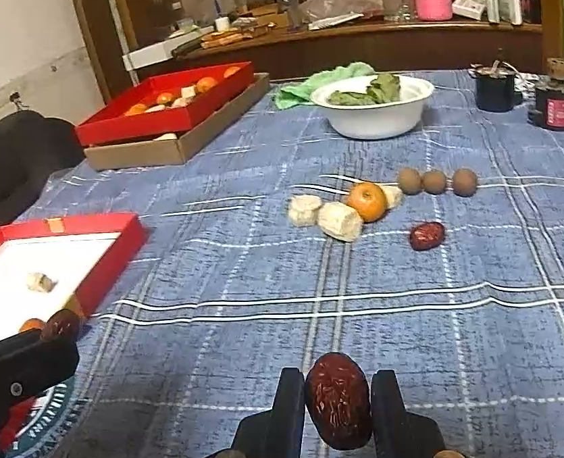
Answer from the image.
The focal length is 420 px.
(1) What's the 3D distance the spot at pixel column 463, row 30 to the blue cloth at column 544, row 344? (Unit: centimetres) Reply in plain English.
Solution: Approximately 78 centimeters.
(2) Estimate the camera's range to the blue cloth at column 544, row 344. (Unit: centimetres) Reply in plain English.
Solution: I'd estimate 19 centimeters.
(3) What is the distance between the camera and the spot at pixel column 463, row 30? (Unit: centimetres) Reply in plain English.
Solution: Close to 76 centimeters.
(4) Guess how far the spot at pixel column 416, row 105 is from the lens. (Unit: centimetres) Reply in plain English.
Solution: 45 centimeters from the camera.
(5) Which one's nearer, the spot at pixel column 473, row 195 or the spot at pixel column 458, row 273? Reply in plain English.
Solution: It looks like the spot at pixel column 458, row 273 is nearer.
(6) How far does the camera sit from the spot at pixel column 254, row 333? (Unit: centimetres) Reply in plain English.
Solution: Its depth is about 26 centimeters.
